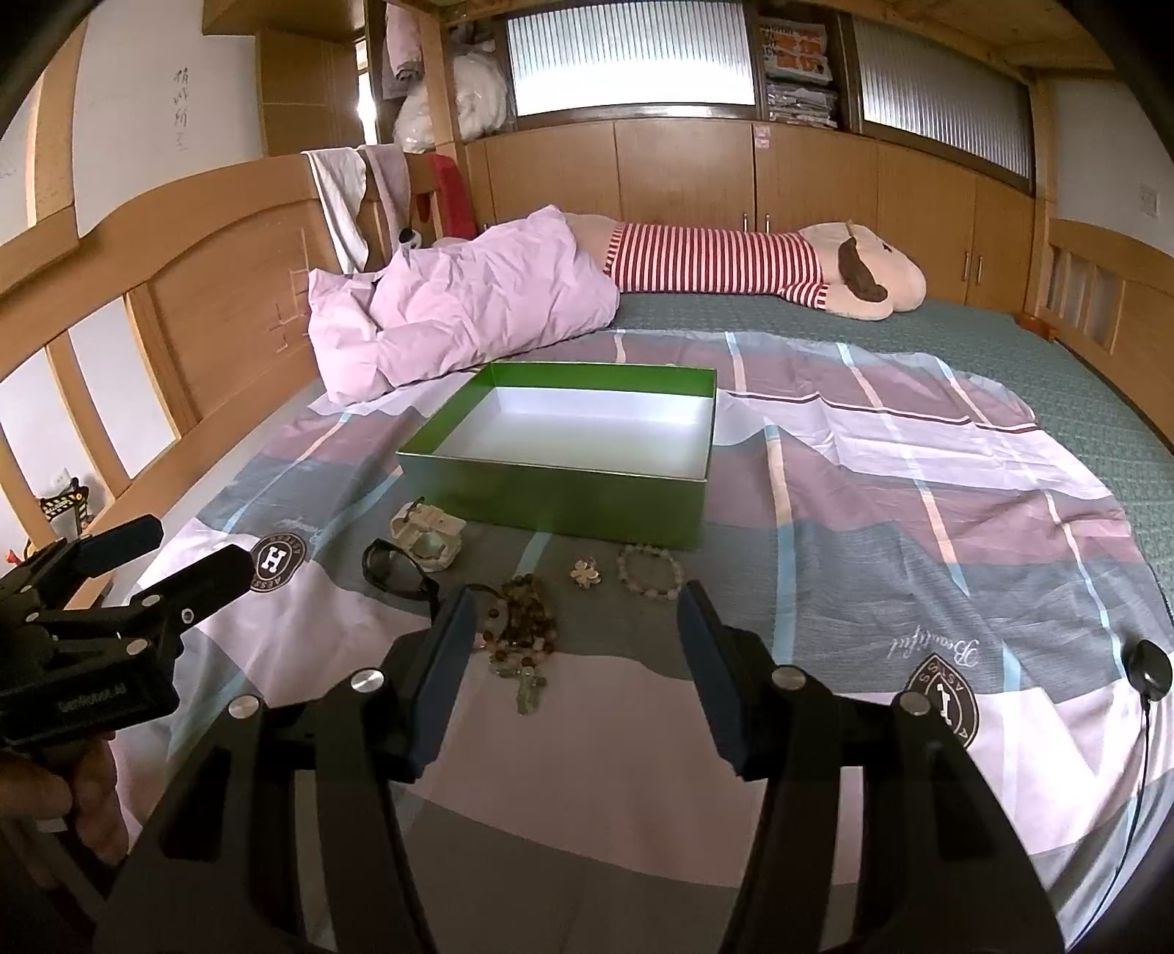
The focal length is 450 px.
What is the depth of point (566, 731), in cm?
24.6
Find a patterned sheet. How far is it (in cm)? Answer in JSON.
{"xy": [899, 528], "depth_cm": 31.2}
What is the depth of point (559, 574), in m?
0.35
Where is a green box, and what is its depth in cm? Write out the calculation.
Pixel: (601, 452)
Endpoints: (421, 427), (708, 460)
Size in the image = √((708 − 421)² + (460 − 427)²) = 289 px
Physical size ≈ 29.1 cm
Depth = focal length × physical size / size in the image = 450 × 29.1 / 289 = 45.3 cm
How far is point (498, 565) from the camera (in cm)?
36.6
